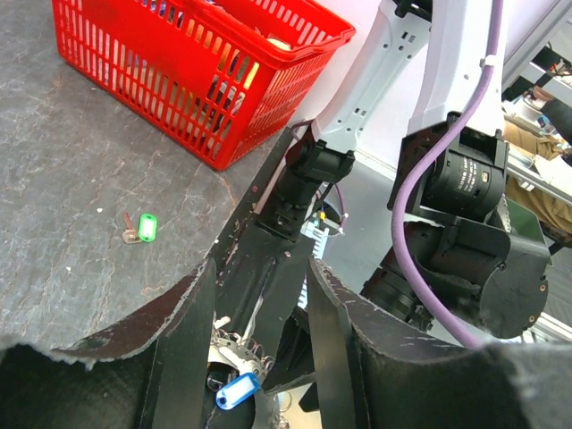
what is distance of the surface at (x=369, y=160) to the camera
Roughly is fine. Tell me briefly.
Close to 36 inches.
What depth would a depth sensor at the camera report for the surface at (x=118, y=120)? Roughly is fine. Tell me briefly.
Roughly 25 inches.
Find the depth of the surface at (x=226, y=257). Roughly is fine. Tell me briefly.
Estimated at 21 inches.
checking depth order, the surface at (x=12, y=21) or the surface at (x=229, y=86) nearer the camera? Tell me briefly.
That's the surface at (x=229, y=86).
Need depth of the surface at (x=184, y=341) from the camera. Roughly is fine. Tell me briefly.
Roughly 4 inches from the viewpoint.
